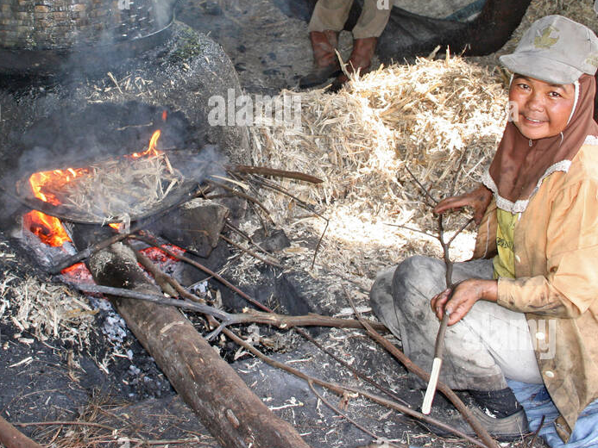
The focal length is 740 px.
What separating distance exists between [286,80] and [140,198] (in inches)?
135

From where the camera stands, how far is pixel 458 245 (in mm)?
5100

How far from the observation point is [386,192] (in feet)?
18.4

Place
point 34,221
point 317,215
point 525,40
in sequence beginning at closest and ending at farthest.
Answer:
1. point 525,40
2. point 34,221
3. point 317,215

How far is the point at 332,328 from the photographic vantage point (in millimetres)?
4256

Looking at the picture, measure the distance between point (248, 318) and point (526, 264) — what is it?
1271mm

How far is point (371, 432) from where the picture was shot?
3515 millimetres

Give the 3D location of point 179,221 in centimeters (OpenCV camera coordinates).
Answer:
(-72, -2, 443)

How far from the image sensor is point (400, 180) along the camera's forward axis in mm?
5723

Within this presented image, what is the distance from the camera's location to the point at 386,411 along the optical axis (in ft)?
12.2

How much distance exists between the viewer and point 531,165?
3.22 m

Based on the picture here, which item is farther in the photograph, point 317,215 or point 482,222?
point 317,215

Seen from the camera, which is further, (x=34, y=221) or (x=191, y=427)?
(x=34, y=221)

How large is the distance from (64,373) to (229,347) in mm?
925

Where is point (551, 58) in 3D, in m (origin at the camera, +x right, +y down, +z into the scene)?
(0.97, -0.64, 2.86)

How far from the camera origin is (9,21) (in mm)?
3873

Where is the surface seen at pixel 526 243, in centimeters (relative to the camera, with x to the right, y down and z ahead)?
(97, 8, 327)

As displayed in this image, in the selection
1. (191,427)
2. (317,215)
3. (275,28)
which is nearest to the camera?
(191,427)

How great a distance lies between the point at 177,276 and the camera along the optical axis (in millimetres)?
4626

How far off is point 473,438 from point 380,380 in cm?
70

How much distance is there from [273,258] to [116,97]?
4.71 ft

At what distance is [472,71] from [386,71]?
2.42 feet

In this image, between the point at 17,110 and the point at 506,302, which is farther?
the point at 17,110
